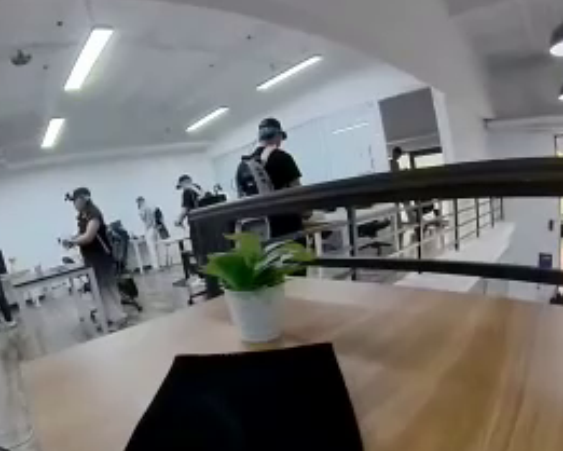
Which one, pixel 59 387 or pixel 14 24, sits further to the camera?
pixel 14 24

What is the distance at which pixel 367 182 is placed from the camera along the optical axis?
972 mm

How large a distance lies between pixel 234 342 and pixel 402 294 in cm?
40.0

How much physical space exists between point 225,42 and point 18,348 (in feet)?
15.737

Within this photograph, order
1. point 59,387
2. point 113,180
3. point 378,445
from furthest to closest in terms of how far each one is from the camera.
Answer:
point 113,180 > point 59,387 > point 378,445

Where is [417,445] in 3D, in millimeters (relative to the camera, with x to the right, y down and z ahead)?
(145, 192, 279)

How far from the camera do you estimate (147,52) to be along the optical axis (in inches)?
160.76

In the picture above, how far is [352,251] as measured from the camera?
2531 mm

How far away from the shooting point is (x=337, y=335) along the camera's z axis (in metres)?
0.554

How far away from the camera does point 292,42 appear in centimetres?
489.0

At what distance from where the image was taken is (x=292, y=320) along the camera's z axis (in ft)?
2.111

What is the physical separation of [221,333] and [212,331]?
0.095ft

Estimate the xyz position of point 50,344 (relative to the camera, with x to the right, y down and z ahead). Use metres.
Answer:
(-2.357, 1.180, 2.651)

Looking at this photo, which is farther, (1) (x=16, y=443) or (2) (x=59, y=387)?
(1) (x=16, y=443)

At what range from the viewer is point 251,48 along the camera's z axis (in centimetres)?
488.0

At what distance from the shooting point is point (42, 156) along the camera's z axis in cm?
466.5

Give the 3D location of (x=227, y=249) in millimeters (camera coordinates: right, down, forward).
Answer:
(-229, 99, 1437)

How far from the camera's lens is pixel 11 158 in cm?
434.6

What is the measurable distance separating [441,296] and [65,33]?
428.2 cm

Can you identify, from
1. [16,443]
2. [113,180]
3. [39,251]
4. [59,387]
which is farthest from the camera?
[113,180]

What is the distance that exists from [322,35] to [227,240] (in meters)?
2.084

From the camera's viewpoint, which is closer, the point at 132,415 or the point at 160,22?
the point at 132,415

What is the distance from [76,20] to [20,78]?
1193mm
